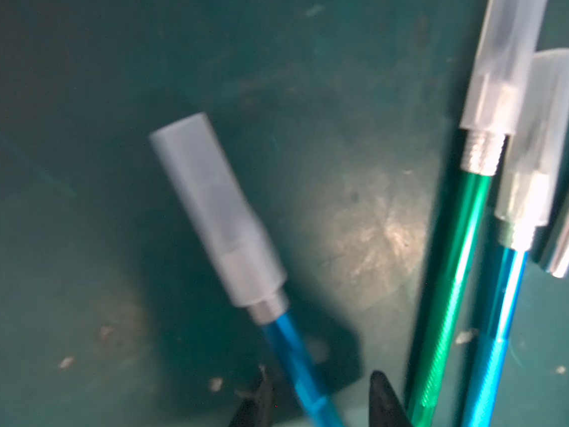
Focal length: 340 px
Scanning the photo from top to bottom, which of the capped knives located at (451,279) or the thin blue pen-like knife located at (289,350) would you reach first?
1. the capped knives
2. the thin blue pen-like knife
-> 1
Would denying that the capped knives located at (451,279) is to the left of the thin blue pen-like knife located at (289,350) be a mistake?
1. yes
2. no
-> 2
